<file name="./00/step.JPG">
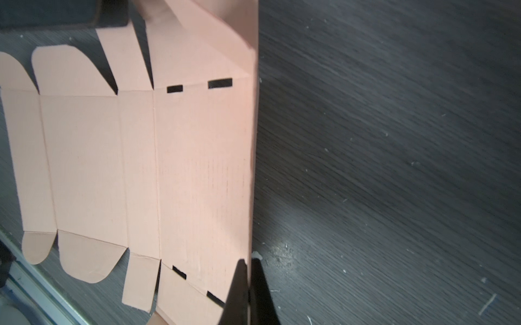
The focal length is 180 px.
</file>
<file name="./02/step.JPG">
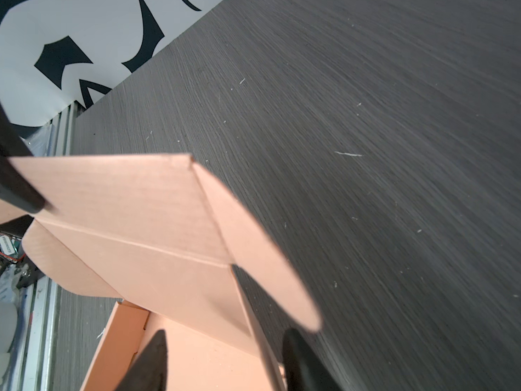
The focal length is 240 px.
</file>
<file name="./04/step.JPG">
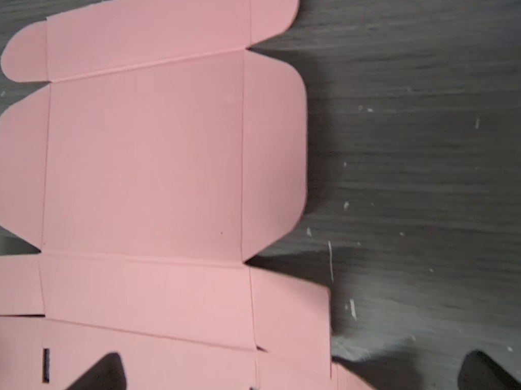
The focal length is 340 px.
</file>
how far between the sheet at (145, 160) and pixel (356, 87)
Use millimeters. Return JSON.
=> {"estimate_mm": 119}
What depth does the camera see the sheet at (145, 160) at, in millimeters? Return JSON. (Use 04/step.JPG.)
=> {"estimate_mm": 197}
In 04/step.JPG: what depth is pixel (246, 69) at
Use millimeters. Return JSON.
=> {"estimate_mm": 171}
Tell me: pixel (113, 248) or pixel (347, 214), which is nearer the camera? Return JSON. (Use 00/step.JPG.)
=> {"estimate": "pixel (347, 214)"}
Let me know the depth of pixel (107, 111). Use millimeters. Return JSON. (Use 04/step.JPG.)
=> {"estimate_mm": 210}
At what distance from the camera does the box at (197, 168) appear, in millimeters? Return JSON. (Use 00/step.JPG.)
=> {"estimate_mm": 125}
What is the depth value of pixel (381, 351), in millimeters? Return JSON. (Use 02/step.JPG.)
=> {"estimate_mm": 166}
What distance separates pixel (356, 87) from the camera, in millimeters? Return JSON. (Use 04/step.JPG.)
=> {"estimate_mm": 149}
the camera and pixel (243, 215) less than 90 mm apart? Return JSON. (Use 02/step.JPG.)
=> {"estimate": true}
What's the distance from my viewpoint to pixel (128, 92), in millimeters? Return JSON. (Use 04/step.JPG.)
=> {"estimate_mm": 204}
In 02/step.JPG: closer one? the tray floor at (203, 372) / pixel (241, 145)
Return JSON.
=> {"estimate": "tray floor at (203, 372)"}
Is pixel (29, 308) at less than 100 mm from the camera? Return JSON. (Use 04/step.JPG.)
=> {"estimate": false}
